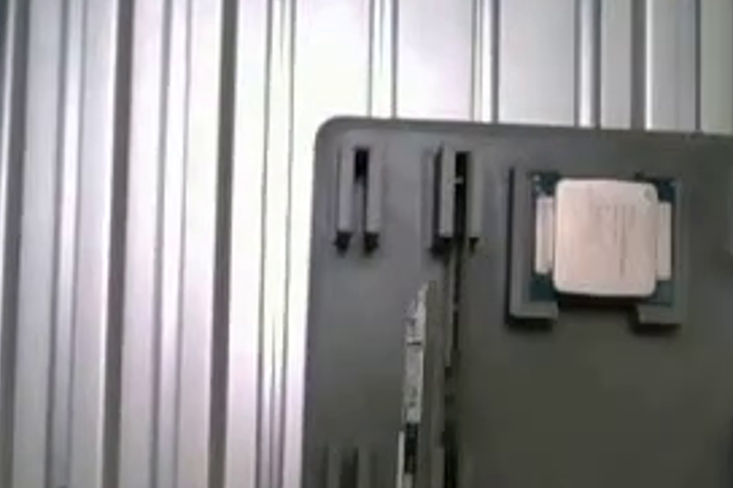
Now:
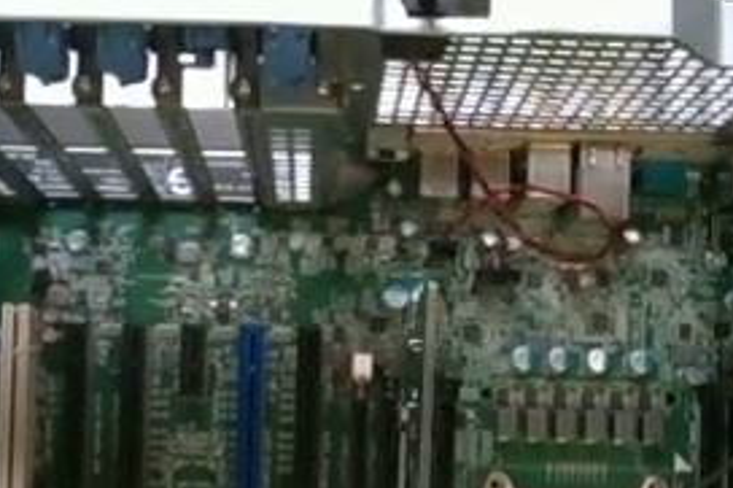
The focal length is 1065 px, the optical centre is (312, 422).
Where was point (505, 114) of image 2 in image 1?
out of view
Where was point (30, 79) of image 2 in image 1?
out of view
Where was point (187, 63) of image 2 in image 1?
out of view
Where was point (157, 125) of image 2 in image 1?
out of view
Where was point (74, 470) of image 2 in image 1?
out of view
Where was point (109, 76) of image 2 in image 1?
out of view
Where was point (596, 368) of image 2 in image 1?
out of view
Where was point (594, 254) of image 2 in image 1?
out of view
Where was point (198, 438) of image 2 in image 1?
out of view
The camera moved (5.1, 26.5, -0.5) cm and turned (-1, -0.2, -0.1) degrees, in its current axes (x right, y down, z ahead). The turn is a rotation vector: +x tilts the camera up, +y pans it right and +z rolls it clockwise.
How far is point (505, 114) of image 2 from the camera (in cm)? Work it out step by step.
Match in image 1: out of view, so can't triangulate
Estimated depth ≈ 33.6 cm
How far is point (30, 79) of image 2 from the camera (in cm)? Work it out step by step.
Match in image 1: out of view, so can't triangulate
Estimated depth ≈ 27.2 cm
